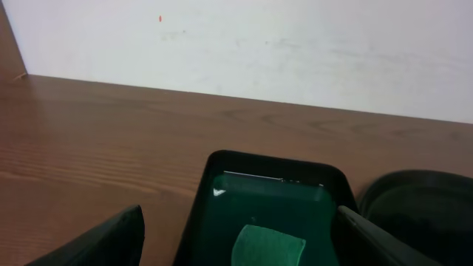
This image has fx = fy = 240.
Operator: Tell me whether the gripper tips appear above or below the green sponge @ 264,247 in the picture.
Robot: above
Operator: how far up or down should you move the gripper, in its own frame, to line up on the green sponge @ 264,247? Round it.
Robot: 5 inches down
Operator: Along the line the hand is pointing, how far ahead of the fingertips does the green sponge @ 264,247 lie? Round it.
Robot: ~4 inches
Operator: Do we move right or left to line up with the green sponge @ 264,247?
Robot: right
